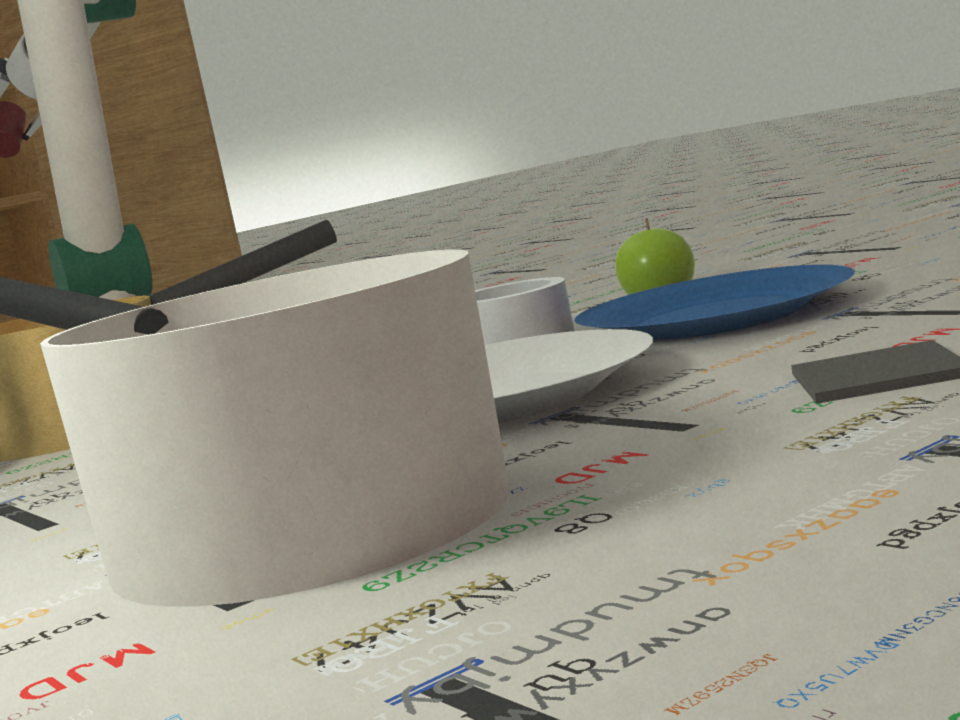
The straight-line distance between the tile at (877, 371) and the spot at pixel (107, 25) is 215 centimetres.
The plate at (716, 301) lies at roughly 105 centimetres from the camera.
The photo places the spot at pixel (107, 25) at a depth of 253 centimetres.
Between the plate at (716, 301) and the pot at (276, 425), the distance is 60 centimetres.
